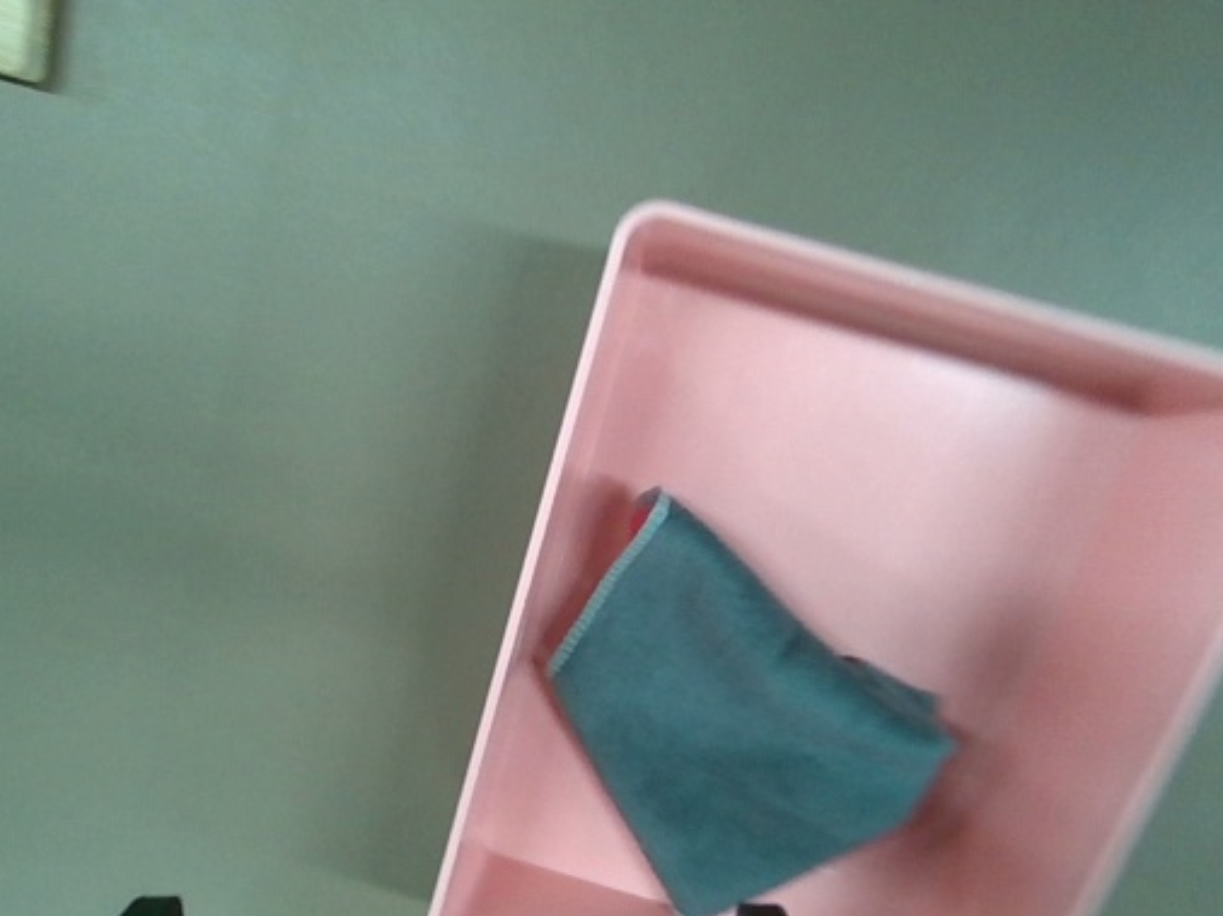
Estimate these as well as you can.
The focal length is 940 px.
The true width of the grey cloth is 166 mm.
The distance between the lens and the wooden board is 391 mm.
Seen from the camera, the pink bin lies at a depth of 407 mm.
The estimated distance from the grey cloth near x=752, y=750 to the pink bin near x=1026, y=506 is 161 mm.
